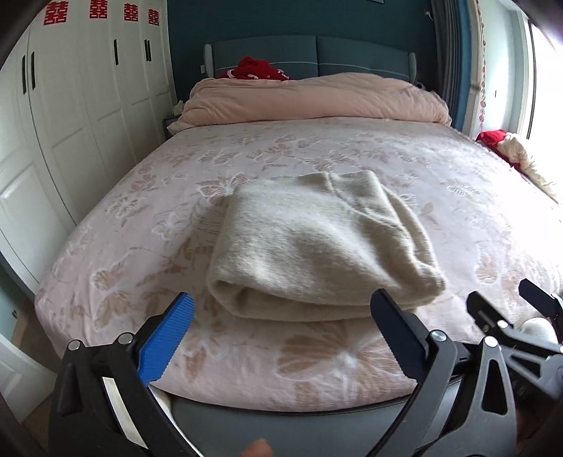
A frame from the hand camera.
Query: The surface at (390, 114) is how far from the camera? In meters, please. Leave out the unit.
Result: 1.001
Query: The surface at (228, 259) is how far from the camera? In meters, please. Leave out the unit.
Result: 0.181
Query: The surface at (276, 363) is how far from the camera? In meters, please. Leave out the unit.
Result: 0.176
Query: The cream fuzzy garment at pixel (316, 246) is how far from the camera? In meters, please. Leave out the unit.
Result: 0.193
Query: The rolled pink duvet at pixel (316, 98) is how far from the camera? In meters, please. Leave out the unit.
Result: 0.910
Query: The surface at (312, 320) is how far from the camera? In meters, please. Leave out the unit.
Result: 0.195
